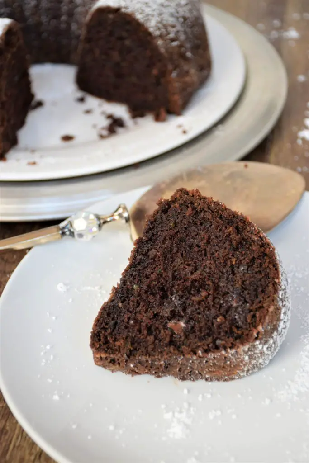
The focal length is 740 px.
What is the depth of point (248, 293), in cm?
32.8
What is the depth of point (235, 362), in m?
0.320
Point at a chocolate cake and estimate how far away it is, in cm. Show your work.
Pixel: (194, 296)
Opposite edges: (111, 370), (264, 234)
Size in pixels = sqrt((264 - 111)^2 + (370 - 234)^2) = 205 px
True size: about 9.3 cm
Distance = focal length * true size / size in pixels = 740 * 9.3 / 205 = 33.6 cm
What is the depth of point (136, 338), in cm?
33.2
